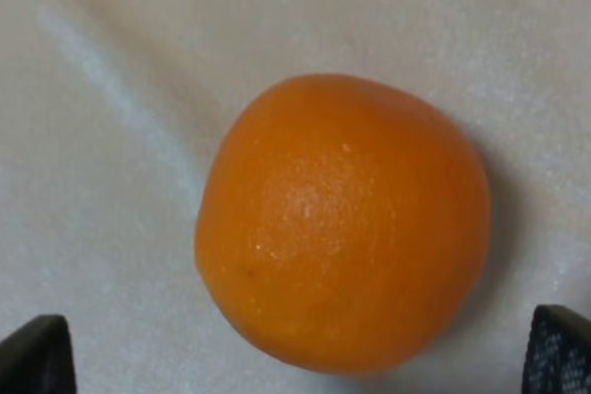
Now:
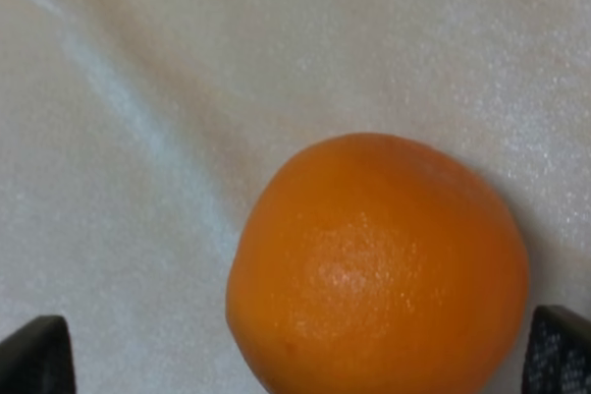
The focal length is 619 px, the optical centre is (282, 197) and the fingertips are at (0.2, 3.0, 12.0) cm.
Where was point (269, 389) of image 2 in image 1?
[237, 326]
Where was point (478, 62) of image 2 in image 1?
[437, 9]
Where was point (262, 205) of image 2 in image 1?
[226, 144]
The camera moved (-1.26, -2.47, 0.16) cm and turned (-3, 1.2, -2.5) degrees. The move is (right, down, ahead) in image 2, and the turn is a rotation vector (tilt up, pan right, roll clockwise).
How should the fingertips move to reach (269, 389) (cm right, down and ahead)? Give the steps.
Same point in image 1: (237, 326)
Lens distortion: small
With the camera's turn undone = (237, 326) rotated by (3, -1.2, 2.5) degrees = (220, 290)
Parallax in y = 290 - 389 = -99 px
Pixels from centre = 290 - 197 = 93 px
Depth = (focal length · move down - pixels from centre · move ahead) / parallax = (619 · (-2.47) - 93 · 0.16) / (-99) = (-1528.93 - 14.88) / (-99) = -1543.81 / (-99) = 15.6 cm
Right of the camera = (x - centre x) · depth / focal length = (269 - 282) · 15.6 / 619 = -0.3 cm
Down from the camera = (y - centre y) · depth / focal length = (389 - 197) · 15.6 / 619 = 4.8 cm
From the fingertips = (right, down, depth) - fingertips = (-0.3, 4.8, 15.6) - (0.2, 3.0, 12.0) = (-0.5, 1.8, 3.6) cm
Between the fingers? no
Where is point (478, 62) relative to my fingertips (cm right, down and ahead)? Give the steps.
Same point in image 1: (437, 9)
Lens distortion: small
With the camera's turn undone = (437, 9) rotated by (3, -1.2, 2.5) degrees = (435, -19)
Parallax in y = -19 - 62 = -81 px
Pixels from centre = -19 - 197 = -216 px
Depth = (focal length · move down - pixels from centre · move ahead) / parallax = (619 · (-2.47) - (-216) · 0.16) / (-81) = (-1528.93 - (-34.56)) / (-81) = -1494.37 / (-81) = 18.4 cm
Right of the camera = (x - centre x) · depth / focal length = (478 - 282) · 18.4 / 619 = 5.8 cm
Down from the camera = (y - centre y) · depth / focal length = (62 - 197) · 18.4 / 619 = -4.0 cm
From the fingertips = (right, down, depth) - fingertips = (5.8, -4.0, 18.4) - (0.2, 3.0, 12.0) = (5.6, -7.0, 6.4) cm
Between the fingers? no
